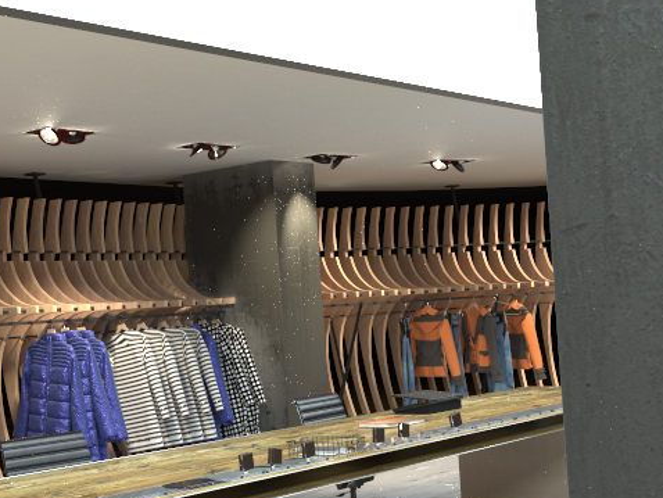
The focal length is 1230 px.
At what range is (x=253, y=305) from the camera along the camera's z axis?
11.3 meters

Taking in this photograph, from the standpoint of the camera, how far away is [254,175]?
1134 cm

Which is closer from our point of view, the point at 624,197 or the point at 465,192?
the point at 624,197

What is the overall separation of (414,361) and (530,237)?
35.3 feet

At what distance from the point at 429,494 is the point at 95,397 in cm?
275

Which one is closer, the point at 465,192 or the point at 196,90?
the point at 196,90

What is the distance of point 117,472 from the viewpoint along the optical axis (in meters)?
4.99

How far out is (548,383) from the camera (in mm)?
20239

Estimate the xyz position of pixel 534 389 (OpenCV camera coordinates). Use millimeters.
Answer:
(1366, 950, 8423)

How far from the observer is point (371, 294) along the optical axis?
42.5 ft

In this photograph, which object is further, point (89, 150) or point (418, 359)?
point (418, 359)

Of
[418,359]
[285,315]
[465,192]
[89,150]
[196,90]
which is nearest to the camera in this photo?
[196,90]

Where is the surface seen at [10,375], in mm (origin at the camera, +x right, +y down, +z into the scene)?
(-2735, 1075, 10276)

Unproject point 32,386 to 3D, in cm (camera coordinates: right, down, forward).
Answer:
(-243, 112, 981)

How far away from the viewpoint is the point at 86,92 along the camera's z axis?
7380mm

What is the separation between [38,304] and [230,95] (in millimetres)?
3187

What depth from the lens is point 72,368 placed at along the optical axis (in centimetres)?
960

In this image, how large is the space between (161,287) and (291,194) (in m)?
1.50

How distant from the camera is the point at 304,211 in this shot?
37.9 ft

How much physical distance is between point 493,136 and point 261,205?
7.10ft

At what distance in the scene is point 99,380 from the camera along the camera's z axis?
381 inches

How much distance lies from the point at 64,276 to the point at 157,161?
1.30 metres

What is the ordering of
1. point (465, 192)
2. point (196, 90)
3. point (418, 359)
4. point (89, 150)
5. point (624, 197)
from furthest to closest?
point (465, 192)
point (418, 359)
point (89, 150)
point (196, 90)
point (624, 197)
